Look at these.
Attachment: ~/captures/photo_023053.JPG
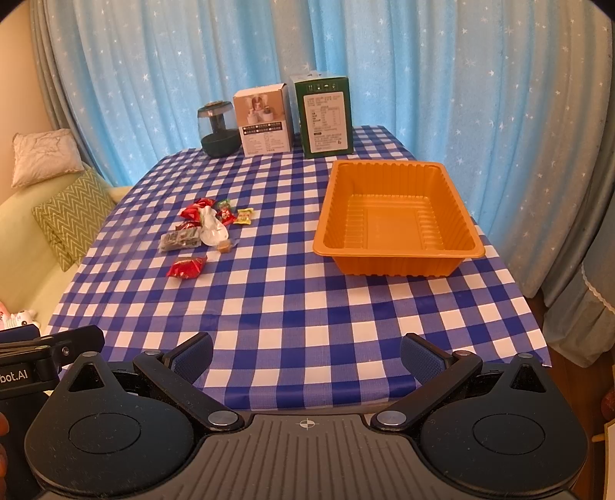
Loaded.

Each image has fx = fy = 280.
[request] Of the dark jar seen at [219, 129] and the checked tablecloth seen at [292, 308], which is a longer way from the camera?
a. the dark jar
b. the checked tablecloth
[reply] a
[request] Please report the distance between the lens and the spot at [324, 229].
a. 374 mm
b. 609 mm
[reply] a
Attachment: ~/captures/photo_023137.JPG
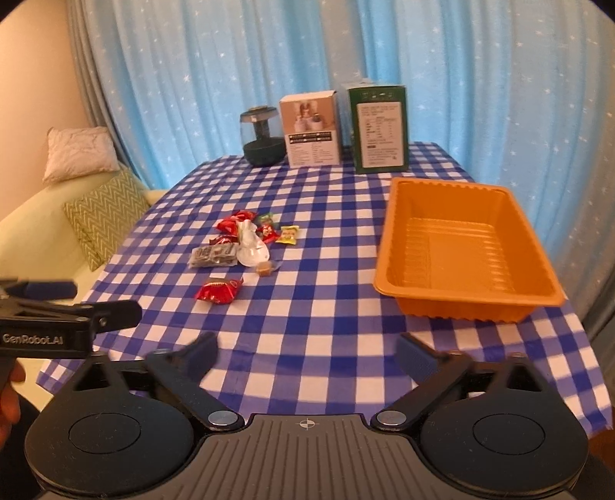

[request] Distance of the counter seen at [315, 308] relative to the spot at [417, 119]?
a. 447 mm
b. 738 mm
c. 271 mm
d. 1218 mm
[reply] b
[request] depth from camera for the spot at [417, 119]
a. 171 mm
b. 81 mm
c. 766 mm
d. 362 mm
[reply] c
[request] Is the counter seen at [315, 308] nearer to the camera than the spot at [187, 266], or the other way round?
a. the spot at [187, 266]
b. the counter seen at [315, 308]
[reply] b
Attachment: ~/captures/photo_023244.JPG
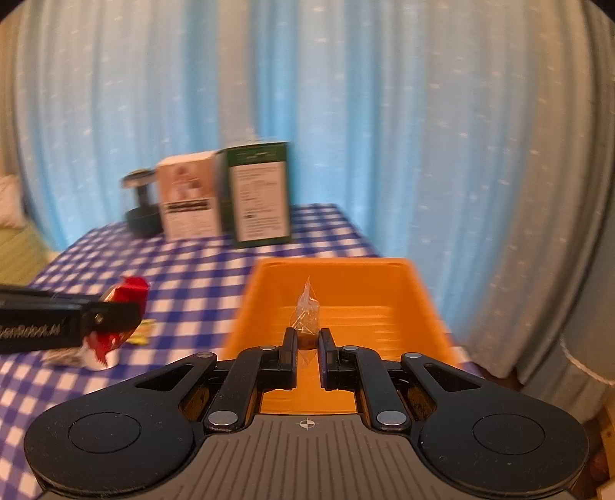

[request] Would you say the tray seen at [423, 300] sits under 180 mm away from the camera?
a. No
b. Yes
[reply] a
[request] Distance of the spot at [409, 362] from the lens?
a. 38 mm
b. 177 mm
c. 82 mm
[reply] c
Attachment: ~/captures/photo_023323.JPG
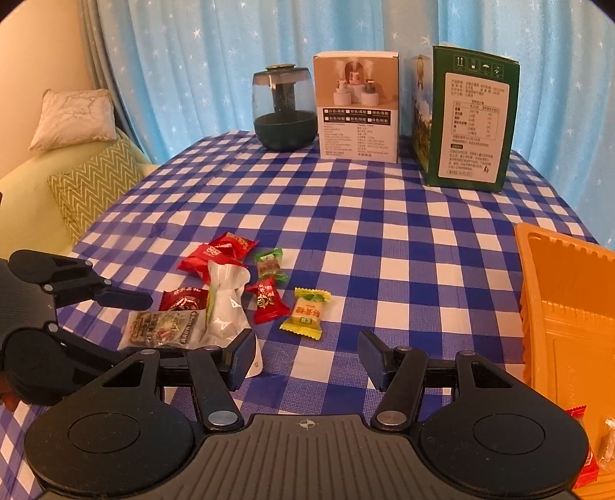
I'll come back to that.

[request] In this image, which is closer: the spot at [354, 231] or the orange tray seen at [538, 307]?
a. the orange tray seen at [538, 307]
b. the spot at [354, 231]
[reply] a
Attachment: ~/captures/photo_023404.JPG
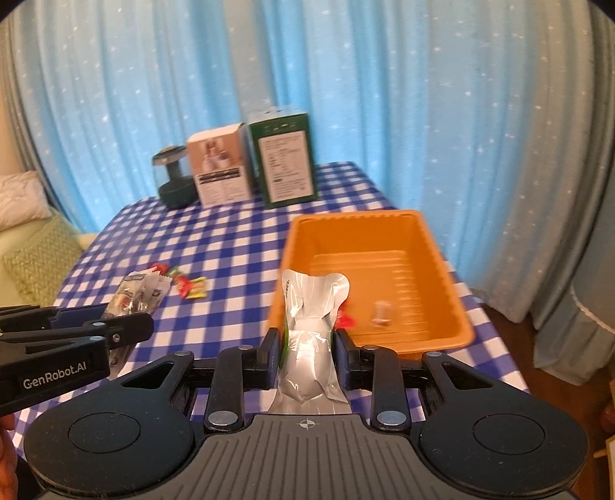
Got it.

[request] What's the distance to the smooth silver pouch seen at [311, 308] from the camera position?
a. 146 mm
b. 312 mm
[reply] a
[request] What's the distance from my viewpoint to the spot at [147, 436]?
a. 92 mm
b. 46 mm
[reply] b
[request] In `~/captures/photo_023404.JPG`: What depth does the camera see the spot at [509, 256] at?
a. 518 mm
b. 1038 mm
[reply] b
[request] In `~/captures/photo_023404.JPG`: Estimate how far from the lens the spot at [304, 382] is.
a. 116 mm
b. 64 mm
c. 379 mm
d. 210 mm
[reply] a
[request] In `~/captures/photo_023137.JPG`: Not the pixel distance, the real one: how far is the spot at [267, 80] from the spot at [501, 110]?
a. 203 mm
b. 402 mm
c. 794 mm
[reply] c
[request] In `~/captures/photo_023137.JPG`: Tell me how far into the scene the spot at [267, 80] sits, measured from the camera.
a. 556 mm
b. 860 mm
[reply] b
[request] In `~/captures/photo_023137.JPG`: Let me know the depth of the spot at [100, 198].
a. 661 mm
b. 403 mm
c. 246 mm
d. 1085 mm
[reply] d
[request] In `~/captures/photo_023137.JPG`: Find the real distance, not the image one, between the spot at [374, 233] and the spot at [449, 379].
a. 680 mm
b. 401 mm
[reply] b
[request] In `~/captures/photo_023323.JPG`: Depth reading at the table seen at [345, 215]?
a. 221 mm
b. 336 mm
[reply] b
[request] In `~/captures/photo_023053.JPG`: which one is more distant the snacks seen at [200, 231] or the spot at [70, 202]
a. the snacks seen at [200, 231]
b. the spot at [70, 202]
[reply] b
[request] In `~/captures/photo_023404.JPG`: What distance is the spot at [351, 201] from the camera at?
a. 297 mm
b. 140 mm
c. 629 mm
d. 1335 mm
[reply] c
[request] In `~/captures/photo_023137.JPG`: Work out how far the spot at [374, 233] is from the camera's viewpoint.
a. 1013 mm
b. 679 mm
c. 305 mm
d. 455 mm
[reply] d
